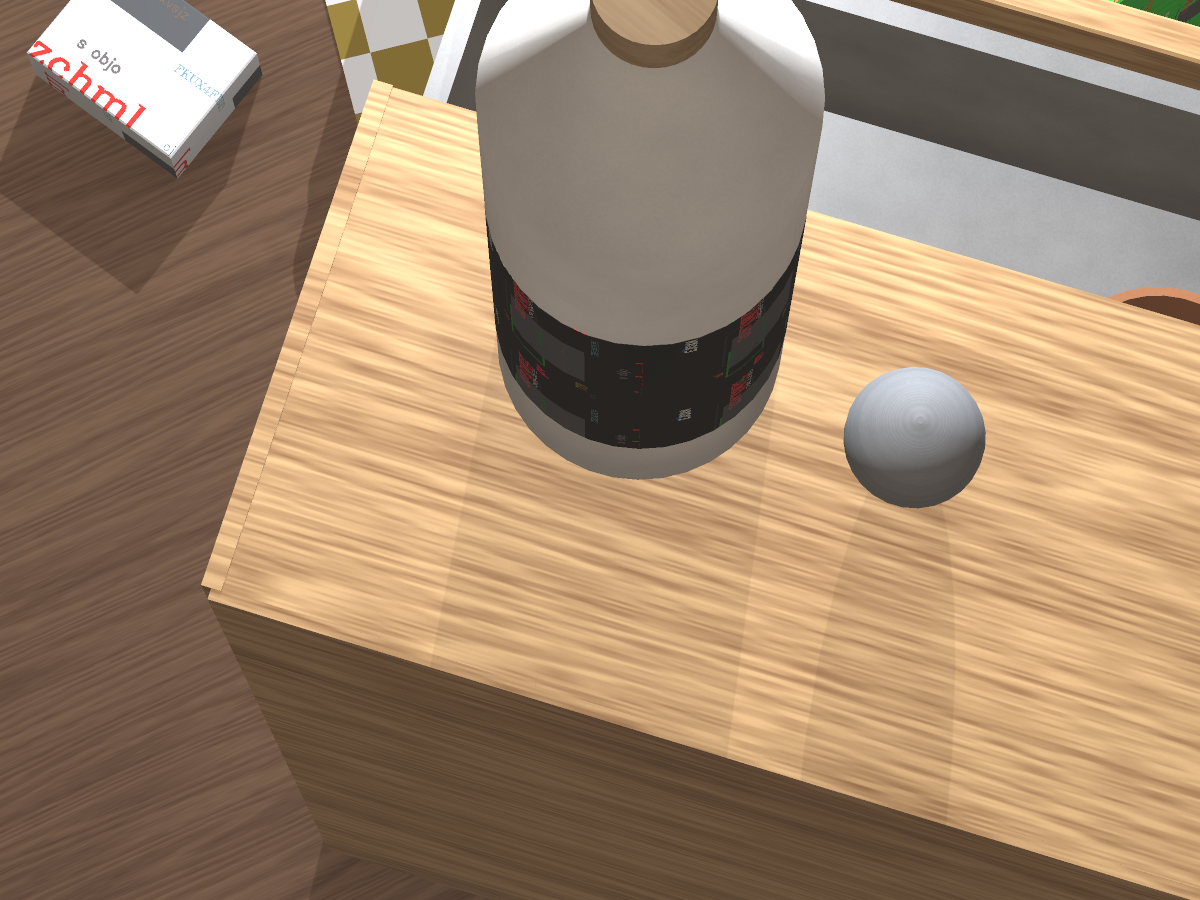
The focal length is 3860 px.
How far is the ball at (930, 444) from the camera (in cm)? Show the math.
True size ≈ 4.2 cm
Opposite edges: (851, 405), (977, 468)
Size in pixels = √((977 - 851)² + (468 - 405)²) = 141 px
Depth = focal length × true size / size in pixels = 3860 × 4.2 / 141 = 115.0 cm
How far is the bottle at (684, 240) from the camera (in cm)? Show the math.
True size ≈ 8.4 cm
Opposite edges: (488, 240), (801, 240)
Size in pixels = 801 - 488 = 313 px
Depth = focal length × true size / size in pixels = 3860 × 8.4 / 313 = 103.6 cm
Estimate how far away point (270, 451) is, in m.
1.188
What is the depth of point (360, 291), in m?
1.201
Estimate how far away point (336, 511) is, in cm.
118.4
